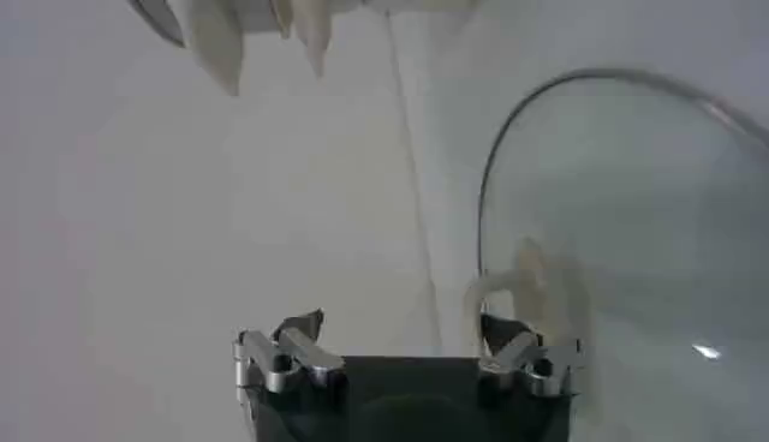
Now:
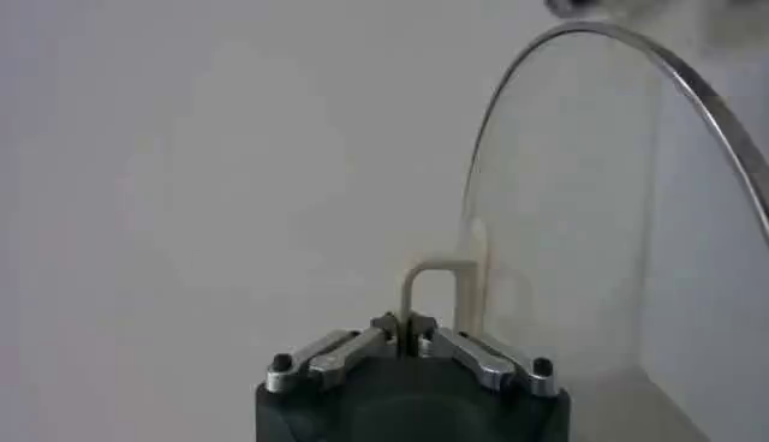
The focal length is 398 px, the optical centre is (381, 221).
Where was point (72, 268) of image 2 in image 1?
out of view
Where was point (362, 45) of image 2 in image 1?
[113, 103]
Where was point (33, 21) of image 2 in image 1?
out of view
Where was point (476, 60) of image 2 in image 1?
[230, 109]
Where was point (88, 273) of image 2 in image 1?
out of view
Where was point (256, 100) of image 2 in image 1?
out of view
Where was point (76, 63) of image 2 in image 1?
out of view
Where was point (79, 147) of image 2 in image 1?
out of view
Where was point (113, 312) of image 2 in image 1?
out of view
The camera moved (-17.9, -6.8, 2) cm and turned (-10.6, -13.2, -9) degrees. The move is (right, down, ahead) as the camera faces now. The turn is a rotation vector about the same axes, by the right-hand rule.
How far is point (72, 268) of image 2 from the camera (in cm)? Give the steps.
Match in image 1: out of view, so can't triangulate
Depth by eye: about 60.0 cm
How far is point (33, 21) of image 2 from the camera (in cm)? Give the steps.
Match in image 1: out of view, so can't triangulate
Depth by eye: about 56.8 cm
